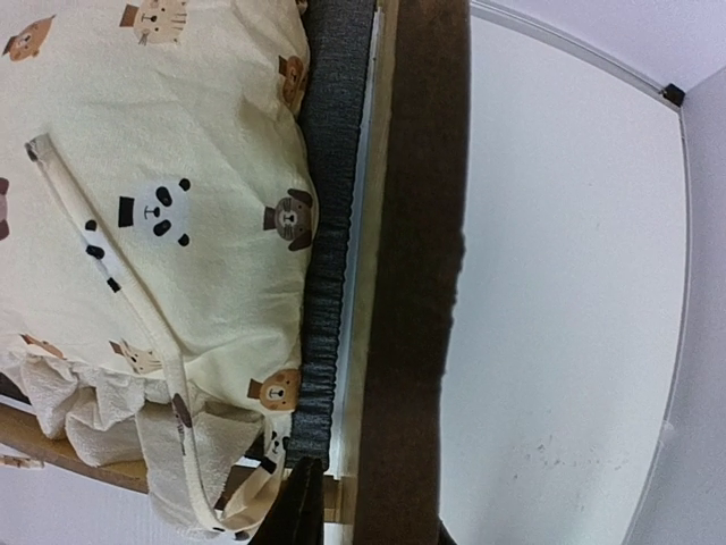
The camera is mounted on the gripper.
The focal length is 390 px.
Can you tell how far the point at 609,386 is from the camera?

0.30 m

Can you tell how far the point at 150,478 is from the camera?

0.16 m

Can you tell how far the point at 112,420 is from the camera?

0.18 m

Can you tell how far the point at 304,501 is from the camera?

0.07 m

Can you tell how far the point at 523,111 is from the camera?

0.33 m

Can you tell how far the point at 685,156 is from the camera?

0.34 m

